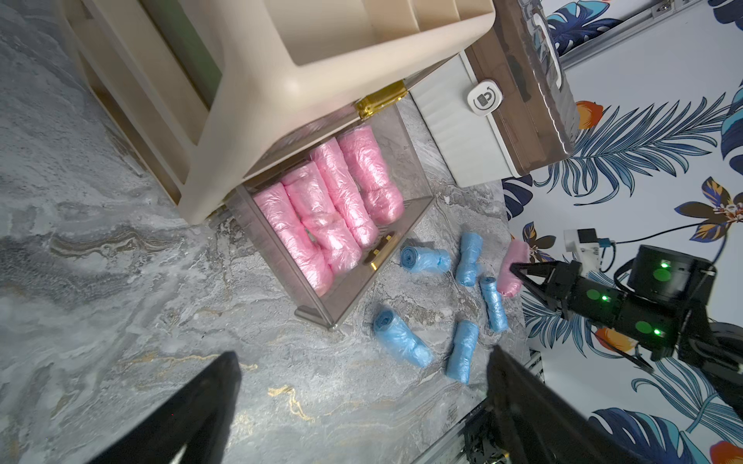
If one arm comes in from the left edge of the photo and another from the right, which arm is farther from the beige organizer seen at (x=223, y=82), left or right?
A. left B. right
B
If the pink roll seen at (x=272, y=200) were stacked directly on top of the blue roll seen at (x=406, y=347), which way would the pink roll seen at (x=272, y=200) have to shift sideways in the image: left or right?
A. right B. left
A
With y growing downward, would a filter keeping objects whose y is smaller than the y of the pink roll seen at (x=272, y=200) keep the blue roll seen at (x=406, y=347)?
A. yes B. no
B
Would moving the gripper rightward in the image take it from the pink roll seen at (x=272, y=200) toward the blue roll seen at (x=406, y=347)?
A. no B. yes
B
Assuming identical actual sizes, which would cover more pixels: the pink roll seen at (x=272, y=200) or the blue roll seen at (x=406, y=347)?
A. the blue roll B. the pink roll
B
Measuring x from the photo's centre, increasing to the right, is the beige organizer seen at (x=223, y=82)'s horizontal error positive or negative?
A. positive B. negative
B
